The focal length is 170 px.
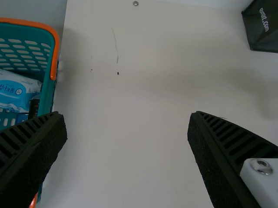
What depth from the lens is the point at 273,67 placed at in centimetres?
44.2

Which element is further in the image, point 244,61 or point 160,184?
point 244,61

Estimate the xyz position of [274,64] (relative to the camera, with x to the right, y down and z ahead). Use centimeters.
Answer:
(36.0, -9.7, 44.5)

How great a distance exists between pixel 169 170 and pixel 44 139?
0.292 m

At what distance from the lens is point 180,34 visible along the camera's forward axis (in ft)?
1.428

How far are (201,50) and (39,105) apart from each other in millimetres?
382

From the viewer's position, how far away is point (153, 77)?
0.387 meters

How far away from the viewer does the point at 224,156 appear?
7.5 cm

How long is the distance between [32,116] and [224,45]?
0.512 m

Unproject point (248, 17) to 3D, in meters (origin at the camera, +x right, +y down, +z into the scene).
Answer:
(0.298, -0.230, 0.457)

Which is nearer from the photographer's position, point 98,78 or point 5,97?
point 98,78

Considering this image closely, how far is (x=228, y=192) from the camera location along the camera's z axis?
0.065 meters

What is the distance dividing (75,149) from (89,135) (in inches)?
1.46

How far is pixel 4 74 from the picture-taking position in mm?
432

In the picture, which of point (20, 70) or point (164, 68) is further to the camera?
point (20, 70)

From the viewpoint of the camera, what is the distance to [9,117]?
1.456 feet

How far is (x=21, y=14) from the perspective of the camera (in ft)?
1.614

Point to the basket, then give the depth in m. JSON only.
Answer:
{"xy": [53, 47], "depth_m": 0.307}
